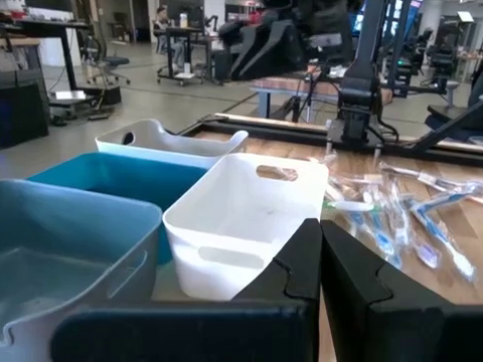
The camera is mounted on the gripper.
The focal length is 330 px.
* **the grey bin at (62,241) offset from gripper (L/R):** 0.251 m left
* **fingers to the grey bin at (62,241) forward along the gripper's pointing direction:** 0.203 m
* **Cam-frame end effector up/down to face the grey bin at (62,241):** down
